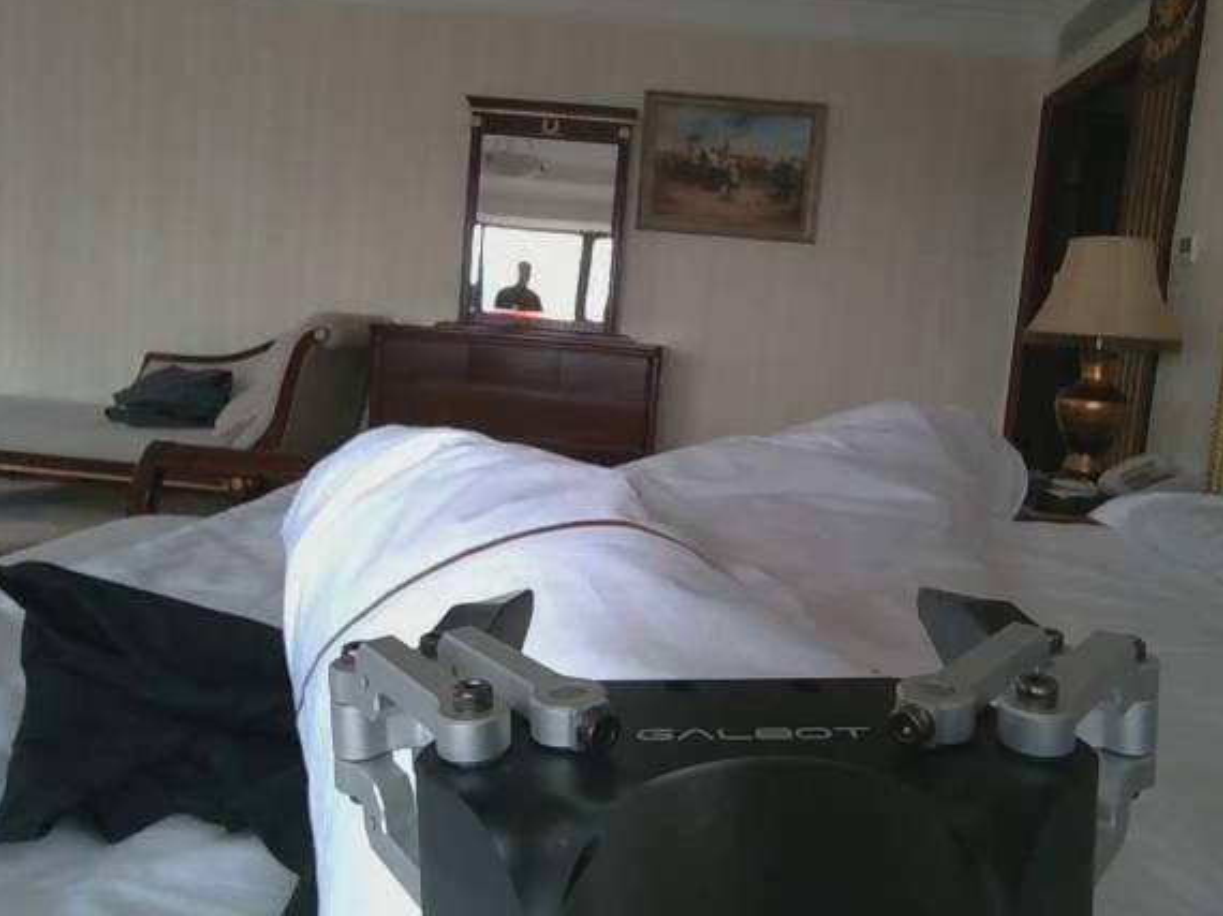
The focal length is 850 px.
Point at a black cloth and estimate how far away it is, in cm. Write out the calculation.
Position in the image: (159, 713)
Edges: (130, 835), (186, 603)
Span in pixels = sqrt((186 - 130)^2 + (835 - 603)^2) = 239 px
True span: about 14.6 cm
Depth = focal length * true span / span in pixels = 850 * 14.6 / 239 = 51.9 cm
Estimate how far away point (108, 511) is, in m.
3.371
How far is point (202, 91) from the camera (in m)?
3.704
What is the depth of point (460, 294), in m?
3.746
